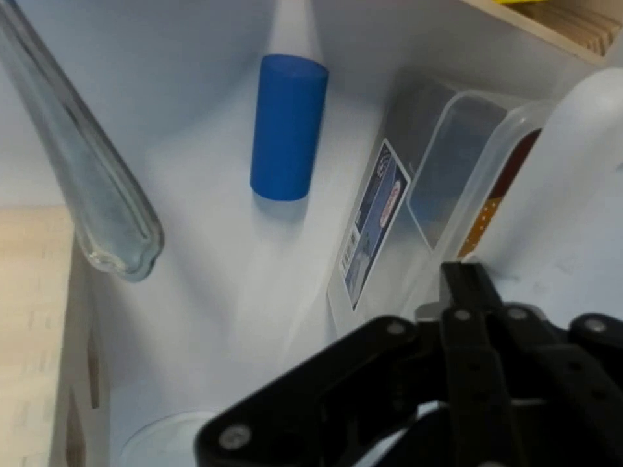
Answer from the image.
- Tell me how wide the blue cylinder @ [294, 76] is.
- Approx. 2.9 cm.
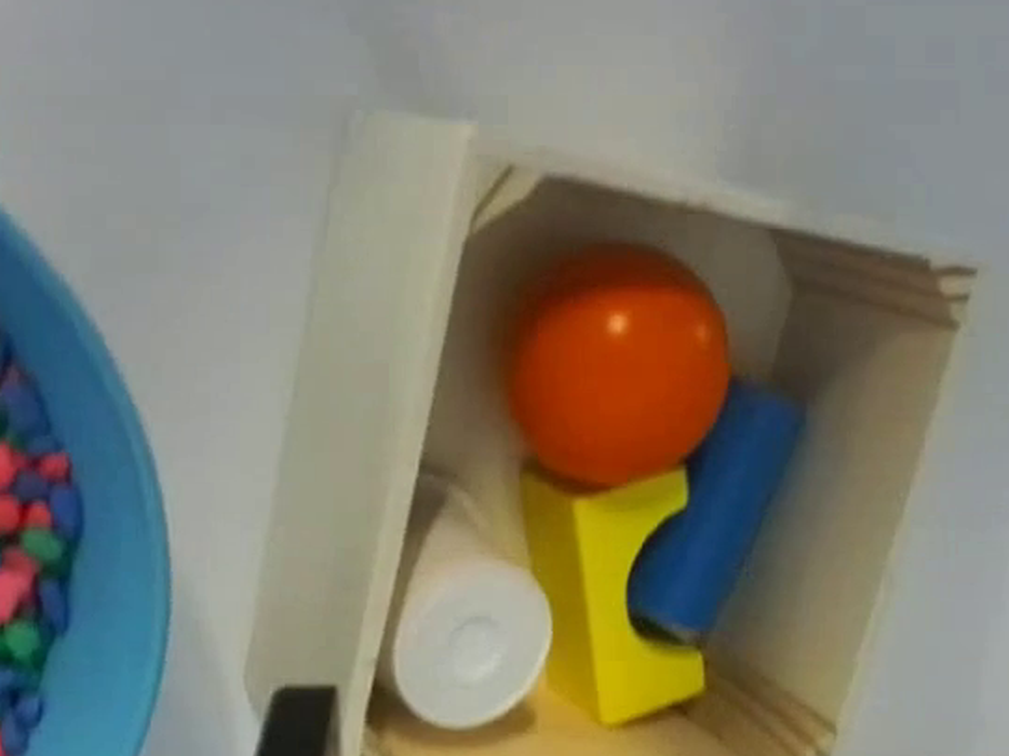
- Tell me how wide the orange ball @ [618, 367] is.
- Approx. 4.8 cm.
